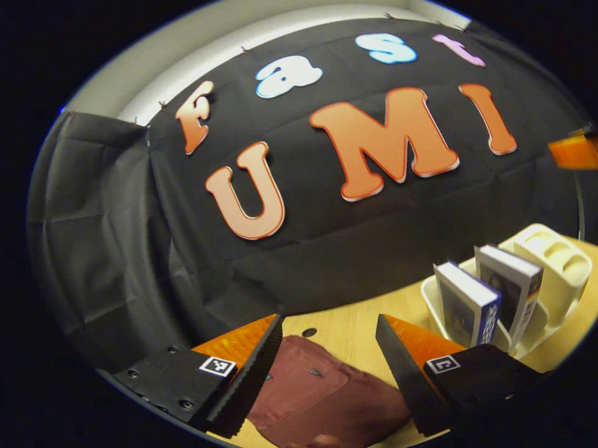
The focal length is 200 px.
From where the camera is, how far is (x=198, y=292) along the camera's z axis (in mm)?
697

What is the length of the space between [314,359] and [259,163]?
62.6cm

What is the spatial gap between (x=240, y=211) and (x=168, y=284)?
1.513 ft

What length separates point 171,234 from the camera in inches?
29.85

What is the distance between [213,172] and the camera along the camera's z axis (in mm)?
663

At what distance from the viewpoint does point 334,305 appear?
0.685 metres

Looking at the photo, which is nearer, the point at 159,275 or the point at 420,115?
the point at 420,115

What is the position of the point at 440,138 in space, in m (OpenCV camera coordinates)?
(0.389, -0.283, 0.408)

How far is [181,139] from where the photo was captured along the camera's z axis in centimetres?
68.7

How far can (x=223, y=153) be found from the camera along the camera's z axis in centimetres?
62.9

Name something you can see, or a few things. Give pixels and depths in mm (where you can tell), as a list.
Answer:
- light wooden table (349, 320): 577 mm
- cream bookshelf rack (551, 267)
- dark red schoolbag (324, 398)

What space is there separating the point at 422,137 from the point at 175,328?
1.113 metres

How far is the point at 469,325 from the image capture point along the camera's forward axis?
0.164m

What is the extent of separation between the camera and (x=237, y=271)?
766mm

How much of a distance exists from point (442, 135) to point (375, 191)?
29.5 cm

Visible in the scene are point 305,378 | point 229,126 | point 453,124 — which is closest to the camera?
point 305,378

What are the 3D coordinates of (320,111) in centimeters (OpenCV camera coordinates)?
(5.1, -37.3, 49.0)

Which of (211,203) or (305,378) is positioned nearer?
(305,378)
